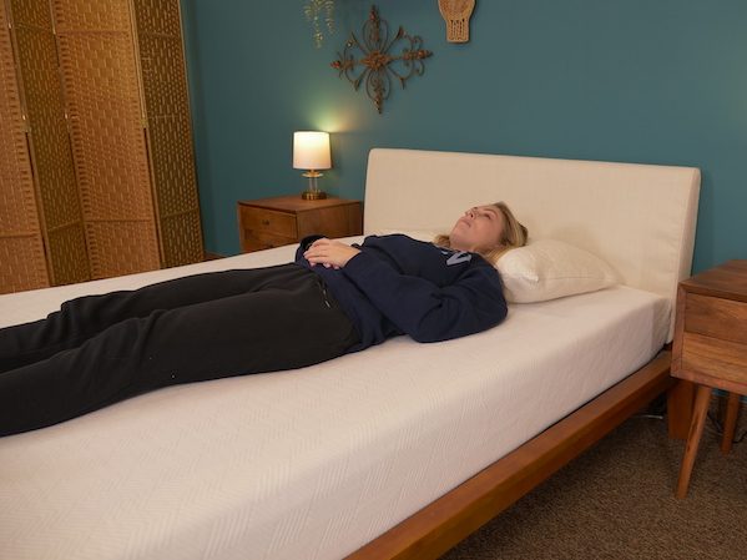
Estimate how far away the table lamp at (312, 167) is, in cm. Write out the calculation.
Endpoints: (312, 130), (312, 200)
Physical size: about 35.8 cm
Size in pixels = 200 - 130 = 70 px
Focal length: about 670 px
Depth = focal length * physical size / size in pixels = 670 * 35.8 / 70 = 342.7 cm
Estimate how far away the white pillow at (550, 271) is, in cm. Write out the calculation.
Endpoints: (504, 293), (616, 272)
Physical size: about 34.6 cm
Size in pixels = sqrt((616 - 504)^2 + (293 - 272)^2) = 114 px
Depth = focal length * physical size / size in pixels = 670 * 34.6 / 114 = 203.4 cm
